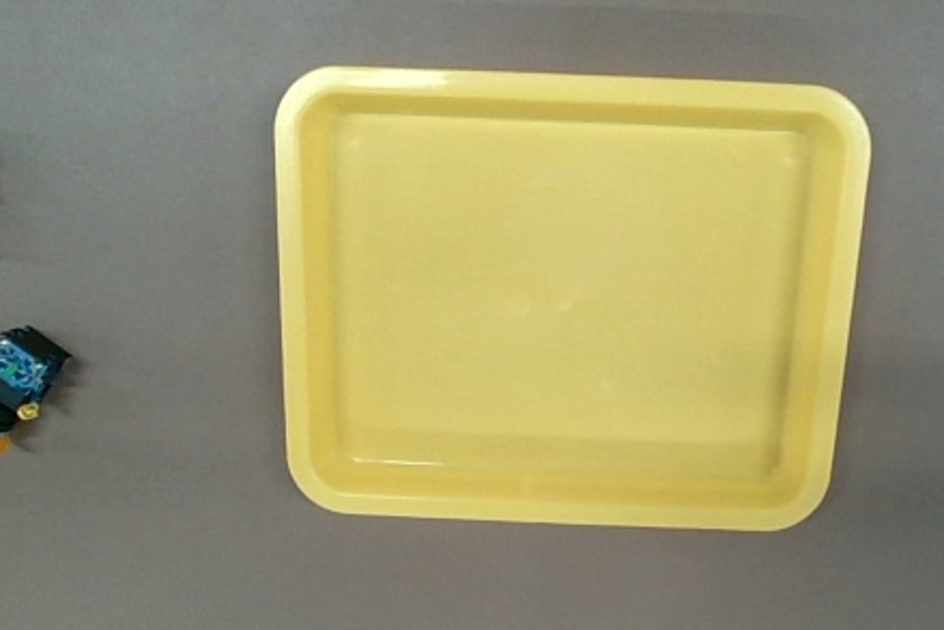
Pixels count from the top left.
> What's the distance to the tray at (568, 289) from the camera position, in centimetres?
51.0 centimetres.
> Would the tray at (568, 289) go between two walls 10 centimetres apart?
No.
